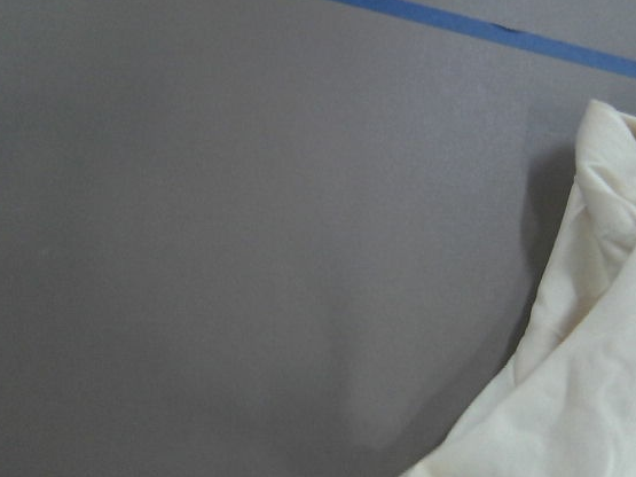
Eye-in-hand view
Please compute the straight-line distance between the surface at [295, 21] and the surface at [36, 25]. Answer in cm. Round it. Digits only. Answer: 10
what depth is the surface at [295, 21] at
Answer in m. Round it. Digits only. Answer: 0.23
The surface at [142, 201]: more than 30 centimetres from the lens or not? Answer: no
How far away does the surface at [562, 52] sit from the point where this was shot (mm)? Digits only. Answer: 241
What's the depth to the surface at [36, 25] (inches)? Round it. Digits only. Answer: 8
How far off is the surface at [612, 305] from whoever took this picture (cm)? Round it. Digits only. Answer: 19
